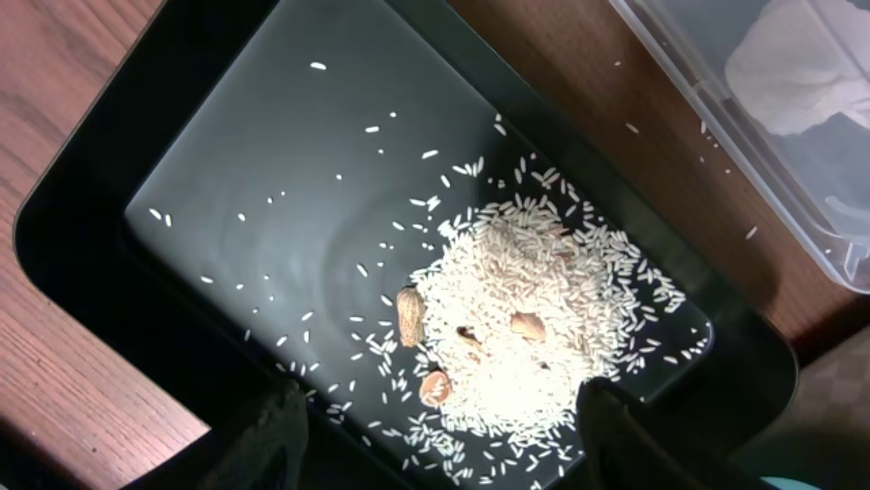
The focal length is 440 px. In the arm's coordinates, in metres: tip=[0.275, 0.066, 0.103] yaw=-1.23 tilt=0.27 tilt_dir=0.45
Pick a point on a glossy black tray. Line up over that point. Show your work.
Glossy black tray: pixel (82, 232)
Spot straight below the gripper: (443, 275)
Gap right in the picture ~ -0.157 m
Gap up in the picture ~ 0.020 m
Picture right, in the arm's axes = (cos(yaw), sin(yaw)) = (cos(-1.23), sin(-1.23)) = (0.334, -0.942)
Picture up, in the arm's axes = (-sin(yaw), cos(yaw)) = (0.942, 0.334)
Move = gap right * picture right + gap up * picture up = -0.157 * (0.334, -0.942) + 0.020 * (0.942, 0.334) = (-0.034, 0.155) m
New position = tip + move = (0.275, 0.066) + (-0.034, 0.155) = (0.241, 0.221) m
Distance to move = sqrt((-0.034)**2 + 0.155**2) = 0.159 m
Lined up before the move (within 0.02 m)? 0.159 >= 0.02, so no
